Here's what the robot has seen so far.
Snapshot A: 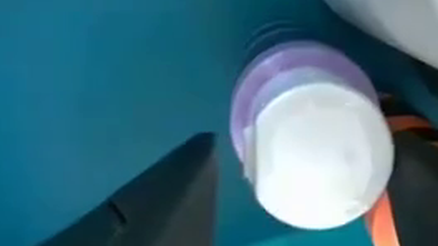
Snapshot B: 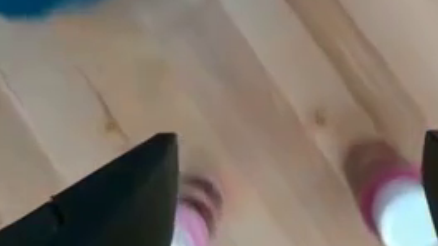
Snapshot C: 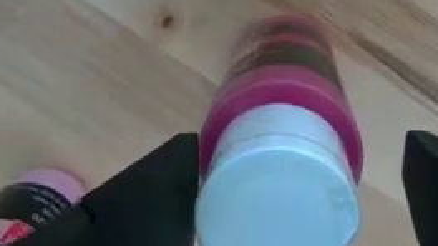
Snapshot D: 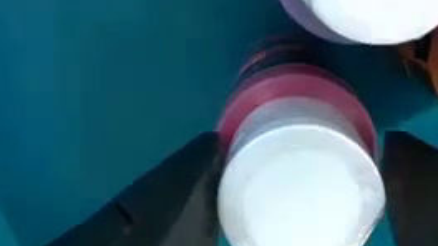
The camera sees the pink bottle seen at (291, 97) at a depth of 101mm.
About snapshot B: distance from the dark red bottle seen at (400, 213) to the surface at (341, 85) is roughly 108mm
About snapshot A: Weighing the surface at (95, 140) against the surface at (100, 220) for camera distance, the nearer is the surface at (100, 220).
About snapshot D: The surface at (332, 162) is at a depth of 83mm.
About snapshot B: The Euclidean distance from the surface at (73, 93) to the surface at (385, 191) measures 187mm.
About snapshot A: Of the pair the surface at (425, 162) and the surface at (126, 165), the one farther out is the surface at (126, 165).
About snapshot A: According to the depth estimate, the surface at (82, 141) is 205mm from the camera.
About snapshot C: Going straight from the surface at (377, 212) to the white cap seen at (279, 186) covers 121mm.
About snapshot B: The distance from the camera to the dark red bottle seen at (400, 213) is 206mm.
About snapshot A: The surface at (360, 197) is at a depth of 94mm.
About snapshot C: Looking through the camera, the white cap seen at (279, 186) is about 85mm away.
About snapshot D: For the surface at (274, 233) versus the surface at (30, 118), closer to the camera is the surface at (274, 233).
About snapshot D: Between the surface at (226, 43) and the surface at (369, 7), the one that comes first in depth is the surface at (369, 7).
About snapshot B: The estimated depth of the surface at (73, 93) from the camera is 319mm.
